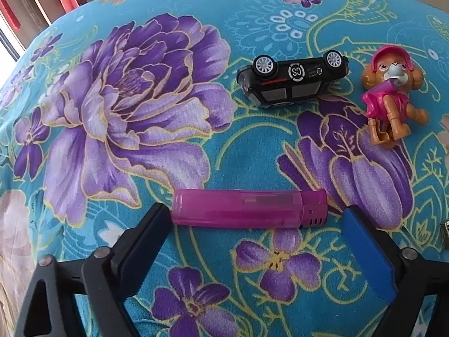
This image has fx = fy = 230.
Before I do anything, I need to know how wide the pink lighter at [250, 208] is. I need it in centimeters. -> 2.0 cm.
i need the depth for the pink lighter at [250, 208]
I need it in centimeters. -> 10.9 cm.
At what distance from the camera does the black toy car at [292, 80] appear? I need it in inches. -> 4.9 in.
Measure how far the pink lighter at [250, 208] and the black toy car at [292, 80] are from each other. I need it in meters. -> 0.074 m.
